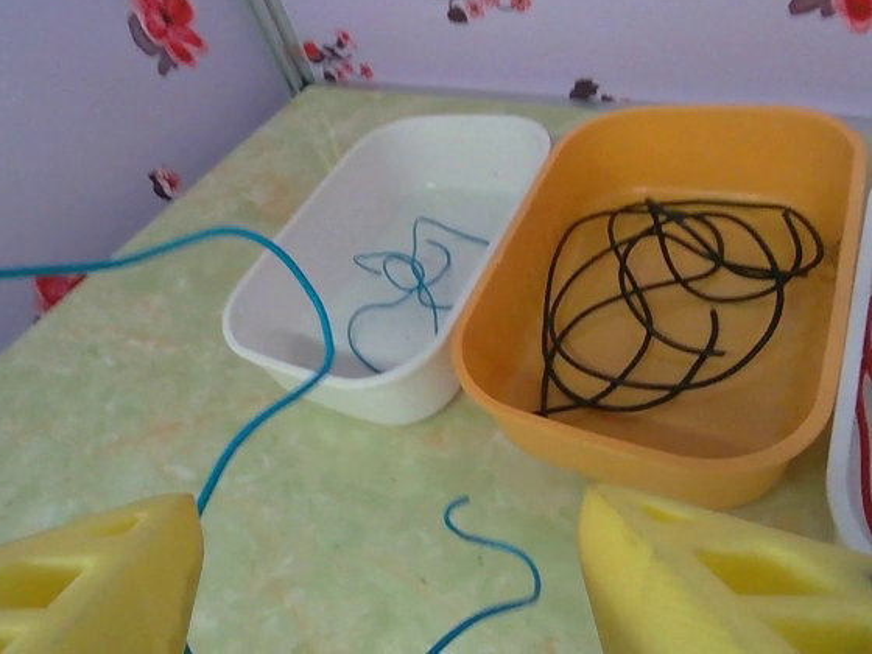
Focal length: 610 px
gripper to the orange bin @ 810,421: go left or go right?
right
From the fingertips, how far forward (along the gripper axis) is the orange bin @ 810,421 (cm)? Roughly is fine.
11
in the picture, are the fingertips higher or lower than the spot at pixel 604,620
higher
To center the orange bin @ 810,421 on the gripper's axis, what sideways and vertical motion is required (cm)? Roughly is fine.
right 16, then down 7
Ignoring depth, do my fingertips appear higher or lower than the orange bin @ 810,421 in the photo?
lower
